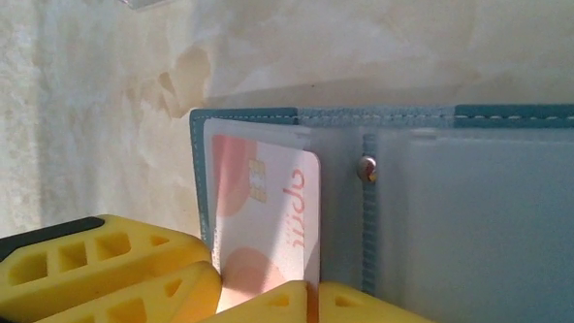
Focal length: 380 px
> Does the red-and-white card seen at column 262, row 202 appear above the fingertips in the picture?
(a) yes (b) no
a
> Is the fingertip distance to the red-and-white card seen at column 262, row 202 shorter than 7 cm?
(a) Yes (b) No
a
